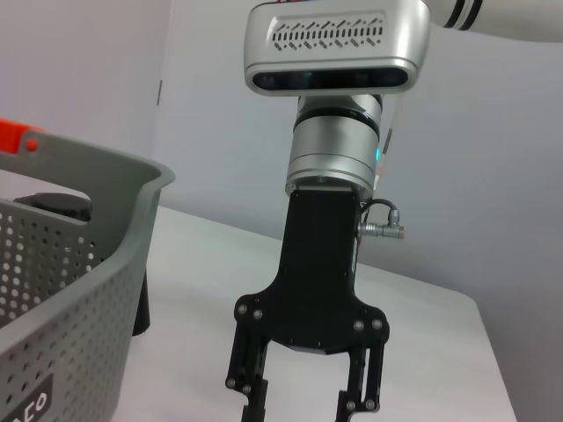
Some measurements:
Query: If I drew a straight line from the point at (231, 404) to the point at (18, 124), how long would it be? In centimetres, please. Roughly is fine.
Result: 28 centimetres
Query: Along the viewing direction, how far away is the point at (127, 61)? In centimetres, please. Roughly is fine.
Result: I'd say 80 centimetres.
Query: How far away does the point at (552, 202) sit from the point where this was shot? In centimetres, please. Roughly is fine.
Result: 81 centimetres or so.
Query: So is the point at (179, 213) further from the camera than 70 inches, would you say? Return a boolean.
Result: False
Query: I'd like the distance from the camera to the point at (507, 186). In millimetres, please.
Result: Roughly 825 millimetres from the viewpoint.
